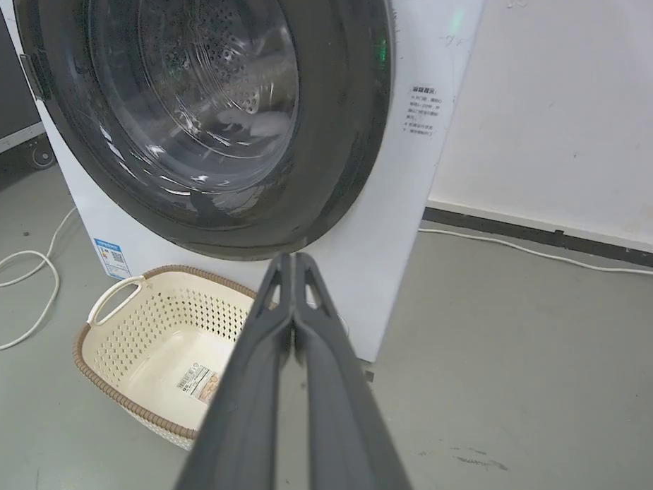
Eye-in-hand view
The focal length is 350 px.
Pixel (512,50) is how far from the camera (mm)? 766
please estimate depth for pixel (602,32)
I need it in mm. 709
480 millimetres: is pixel (430,414) farther than that from the camera? Return a boolean. True
I want the one farther from the camera, pixel (474,209) or pixel (192,423). pixel (474,209)
Which one is less deep in the scene, pixel (368,318) or pixel (521,186)? pixel (368,318)
Between pixel (512,50) and pixel (474,209), what's the distance (mm)? 389
